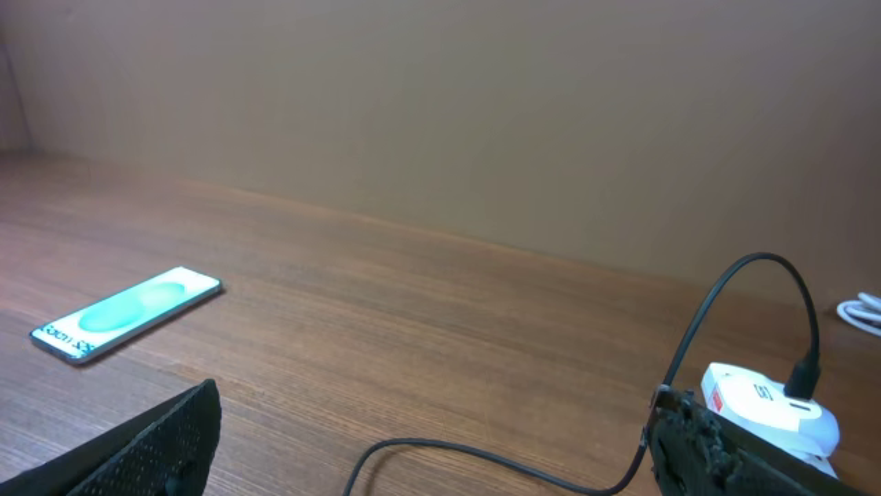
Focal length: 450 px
> Find: distance between gripper tips and the phone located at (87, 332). Give it in cm. Tell me briefly.
approx 40.6 cm
